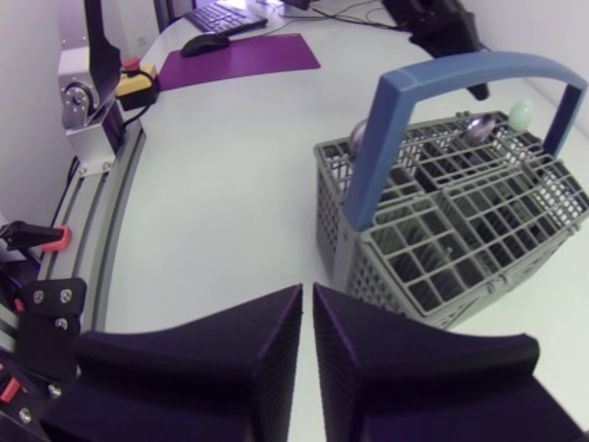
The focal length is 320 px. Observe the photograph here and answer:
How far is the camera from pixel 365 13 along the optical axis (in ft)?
2.99

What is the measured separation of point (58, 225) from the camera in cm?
29.1

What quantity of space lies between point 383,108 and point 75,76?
0.33 metres

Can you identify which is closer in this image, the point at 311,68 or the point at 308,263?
the point at 308,263

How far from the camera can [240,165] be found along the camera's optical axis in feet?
1.31

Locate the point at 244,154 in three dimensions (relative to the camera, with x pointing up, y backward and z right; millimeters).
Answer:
(89, -413, -67)

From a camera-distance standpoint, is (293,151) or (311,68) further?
(311,68)

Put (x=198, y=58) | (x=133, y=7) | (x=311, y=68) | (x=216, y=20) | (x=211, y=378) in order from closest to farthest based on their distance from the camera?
1. (x=211, y=378)
2. (x=311, y=68)
3. (x=198, y=58)
4. (x=216, y=20)
5. (x=133, y=7)

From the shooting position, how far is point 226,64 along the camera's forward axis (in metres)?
0.61

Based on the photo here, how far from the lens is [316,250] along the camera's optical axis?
1.033ft

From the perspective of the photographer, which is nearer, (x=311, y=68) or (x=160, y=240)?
(x=160, y=240)

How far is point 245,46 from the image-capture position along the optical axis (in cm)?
68.3

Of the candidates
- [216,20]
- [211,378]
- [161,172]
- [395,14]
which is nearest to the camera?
[211,378]

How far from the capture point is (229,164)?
40.2 cm

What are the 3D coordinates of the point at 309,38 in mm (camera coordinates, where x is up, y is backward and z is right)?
(470, -712, 34)

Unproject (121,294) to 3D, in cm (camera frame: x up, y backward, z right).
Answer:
(-7.7, -28.6, -18.0)

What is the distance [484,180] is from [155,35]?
2936 mm

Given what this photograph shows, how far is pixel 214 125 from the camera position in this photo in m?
0.46

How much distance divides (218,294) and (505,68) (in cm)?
28.6

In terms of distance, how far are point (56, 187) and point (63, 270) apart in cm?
135.9

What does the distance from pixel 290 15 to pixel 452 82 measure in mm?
964

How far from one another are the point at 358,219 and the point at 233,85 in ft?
1.55

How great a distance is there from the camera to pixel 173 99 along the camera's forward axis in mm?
529
